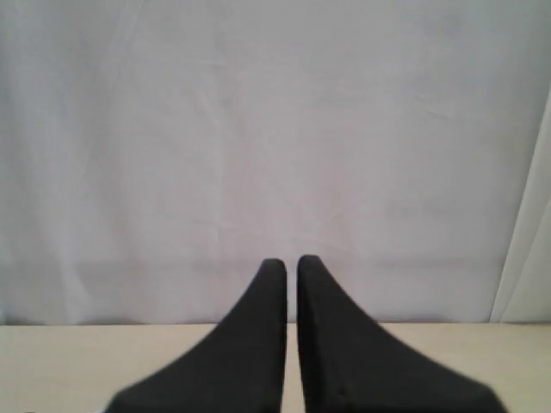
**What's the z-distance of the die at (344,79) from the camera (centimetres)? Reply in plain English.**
There isn't a die in this view.

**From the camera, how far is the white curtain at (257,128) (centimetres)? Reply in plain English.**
The camera is separated from the white curtain at (257,128) by 64.9 centimeters.

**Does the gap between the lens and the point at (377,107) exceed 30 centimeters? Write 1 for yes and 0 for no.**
1

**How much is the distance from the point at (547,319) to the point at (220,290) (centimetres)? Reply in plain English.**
A straight line from the point at (547,319) to the point at (220,290) would be 56.1 centimeters long.

